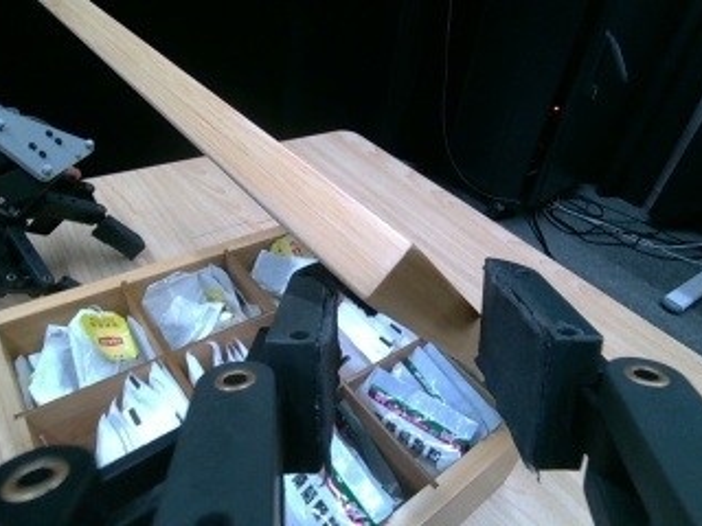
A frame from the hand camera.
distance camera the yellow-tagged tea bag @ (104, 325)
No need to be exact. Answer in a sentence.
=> The depth is 28 centimeters.
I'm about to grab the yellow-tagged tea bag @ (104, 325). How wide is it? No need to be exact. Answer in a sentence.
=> My estimate is 2 centimeters.
